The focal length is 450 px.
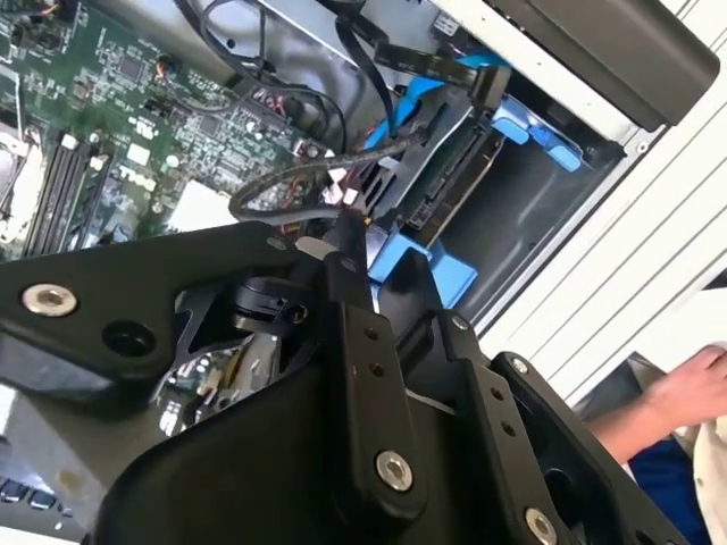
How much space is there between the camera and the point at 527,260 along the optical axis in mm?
225

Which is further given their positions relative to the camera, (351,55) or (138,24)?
(138,24)

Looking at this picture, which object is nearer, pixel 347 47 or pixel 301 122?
pixel 347 47

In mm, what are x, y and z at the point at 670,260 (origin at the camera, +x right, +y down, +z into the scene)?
(290, -9, 417)

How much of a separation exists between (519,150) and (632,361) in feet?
1.941

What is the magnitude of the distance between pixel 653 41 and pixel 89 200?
351 mm

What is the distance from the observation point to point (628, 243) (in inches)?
15.95

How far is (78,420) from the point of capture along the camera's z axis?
64mm

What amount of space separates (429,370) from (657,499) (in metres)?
0.780

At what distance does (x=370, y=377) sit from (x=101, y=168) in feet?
1.007

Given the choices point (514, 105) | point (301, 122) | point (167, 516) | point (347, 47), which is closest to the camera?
point (167, 516)

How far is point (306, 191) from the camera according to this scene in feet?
1.088

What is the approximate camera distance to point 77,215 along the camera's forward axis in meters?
0.323

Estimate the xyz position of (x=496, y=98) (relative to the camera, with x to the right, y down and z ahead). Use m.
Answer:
(0.047, -0.060, 0.155)

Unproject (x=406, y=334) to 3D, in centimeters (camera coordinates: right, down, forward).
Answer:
(1.2, 1.8, 12.7)

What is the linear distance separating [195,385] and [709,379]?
66.1cm

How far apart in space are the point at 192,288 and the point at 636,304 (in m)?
0.469

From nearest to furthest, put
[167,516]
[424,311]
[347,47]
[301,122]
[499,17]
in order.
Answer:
[167,516]
[424,311]
[499,17]
[347,47]
[301,122]

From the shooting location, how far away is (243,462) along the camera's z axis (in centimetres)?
6.5

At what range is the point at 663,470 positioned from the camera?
69.3cm

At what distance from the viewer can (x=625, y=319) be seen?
1.481 feet

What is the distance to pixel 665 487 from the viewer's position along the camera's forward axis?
0.682 metres
